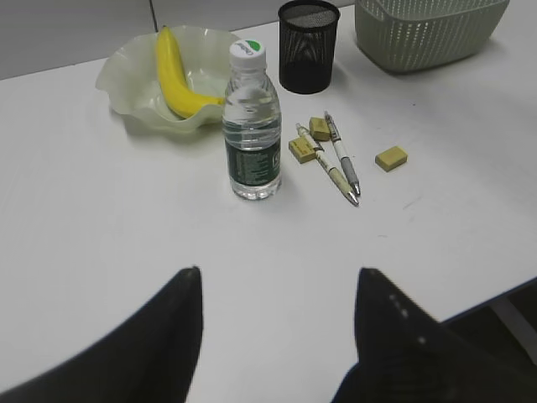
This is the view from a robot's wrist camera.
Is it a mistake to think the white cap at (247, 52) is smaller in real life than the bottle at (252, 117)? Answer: no
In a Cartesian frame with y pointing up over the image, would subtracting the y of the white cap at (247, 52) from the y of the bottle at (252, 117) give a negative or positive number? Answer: negative
